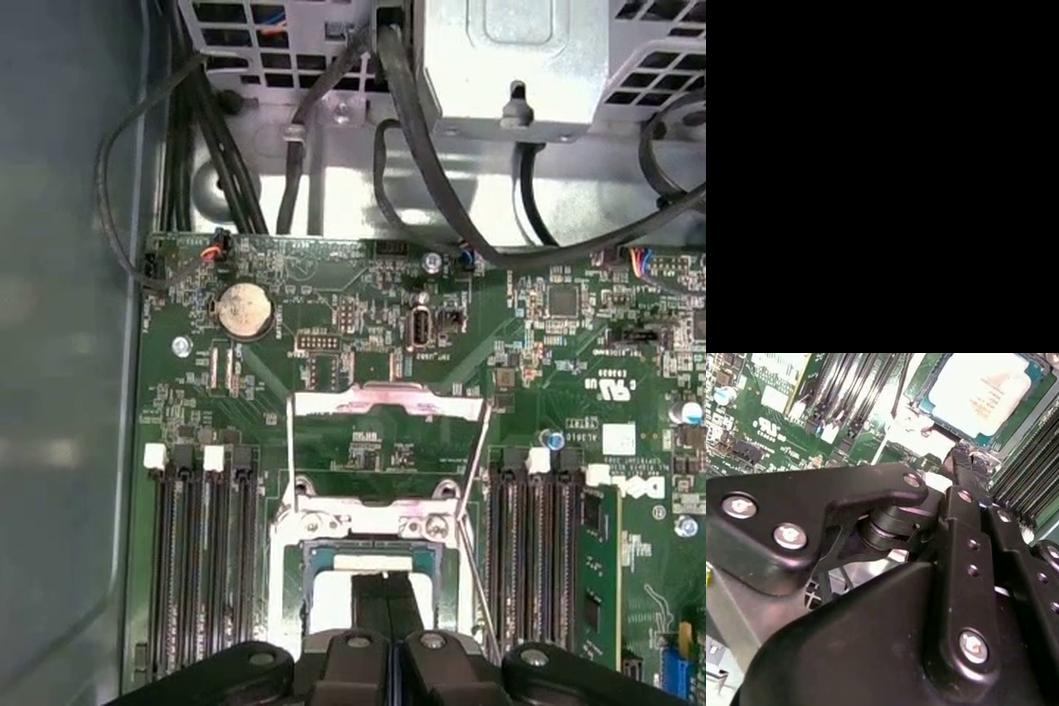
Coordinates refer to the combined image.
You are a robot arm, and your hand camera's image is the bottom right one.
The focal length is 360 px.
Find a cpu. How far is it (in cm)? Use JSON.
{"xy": [983, 380], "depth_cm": 18.4}
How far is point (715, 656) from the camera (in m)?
0.219
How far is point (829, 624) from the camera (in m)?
0.061
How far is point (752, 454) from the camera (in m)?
0.225
